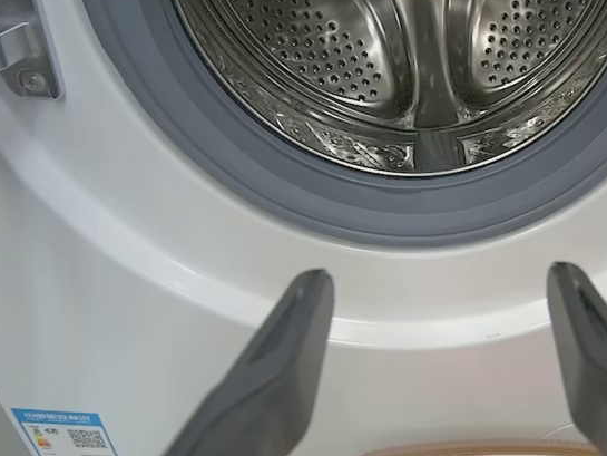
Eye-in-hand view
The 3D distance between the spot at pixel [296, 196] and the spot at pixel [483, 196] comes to 11.5cm.
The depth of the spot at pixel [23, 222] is 34.9cm.
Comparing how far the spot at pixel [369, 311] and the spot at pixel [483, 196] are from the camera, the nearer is the spot at pixel [483, 196].
